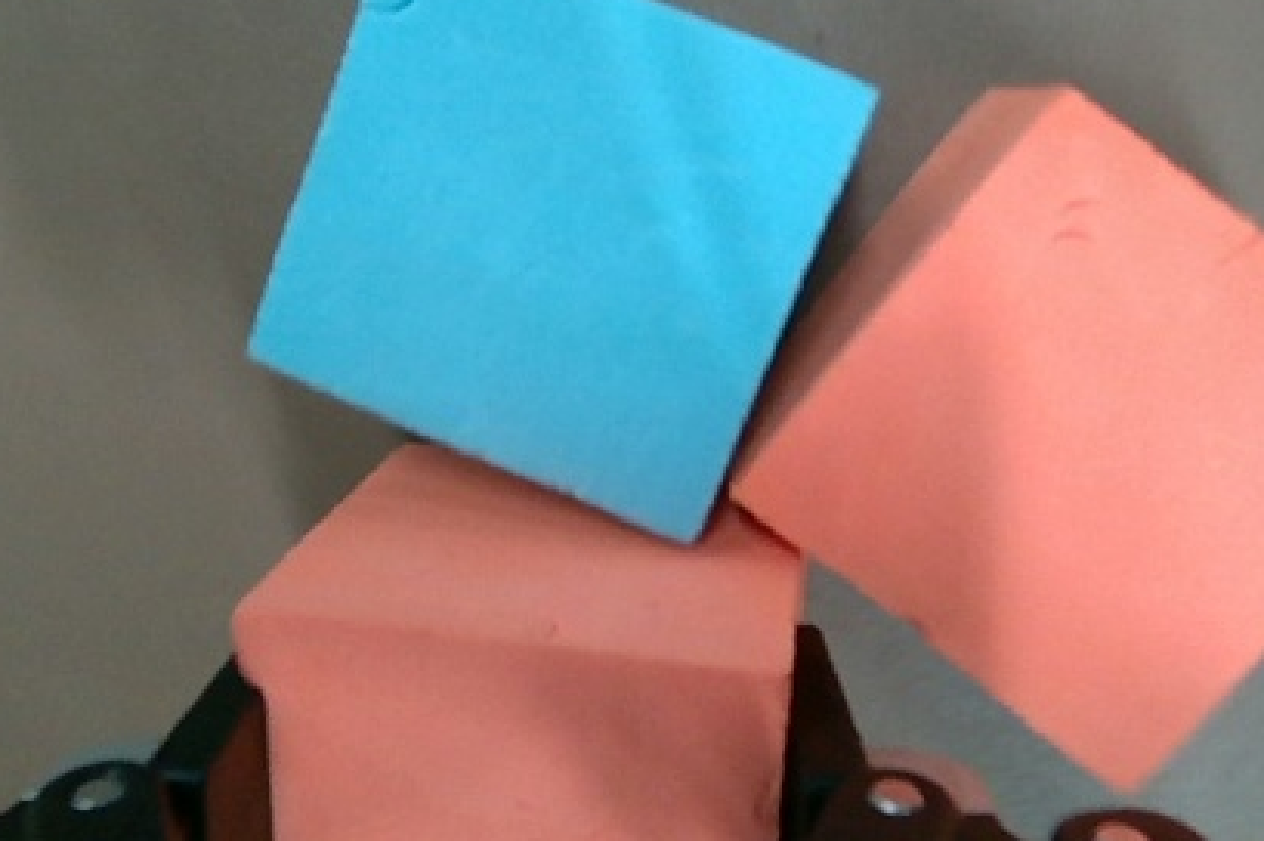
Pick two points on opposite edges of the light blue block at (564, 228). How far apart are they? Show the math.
Physical span ≈ 6.0 cm
Endpoints: (321, 131), (786, 317)
Apparent span = √((786 − 321)² + (317 − 131)²) = 501 px
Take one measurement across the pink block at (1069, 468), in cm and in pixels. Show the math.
Physical span ≈ 6.0 cm
Endpoints: (936, 644), (1254, 226)
Apparent span = √((1254 − 936)² + (644 − 226)²) = 525 px
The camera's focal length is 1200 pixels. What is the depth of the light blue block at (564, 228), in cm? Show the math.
Distance from the camera = focal length × physical span / apparent span = 1200 × 6.0 / 501 = 14.4 cm
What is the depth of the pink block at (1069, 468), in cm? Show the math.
Distance from the camera = focal length × physical span / apparent span = 1200 × 6.0 / 525 = 13.7 cm
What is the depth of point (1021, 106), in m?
0.15
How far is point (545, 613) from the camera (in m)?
0.13
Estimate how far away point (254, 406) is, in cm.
21.6
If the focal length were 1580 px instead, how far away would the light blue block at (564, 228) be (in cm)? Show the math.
Distance from the camera = focal length × physical span / apparent span = 1580 × 6.0 / 501 = 18.9 cm
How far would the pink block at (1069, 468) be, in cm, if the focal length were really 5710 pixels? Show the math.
Distance from the camera = focal length × physical span / apparent span = 5710 × 6.0 / 525 = 65.3 cm
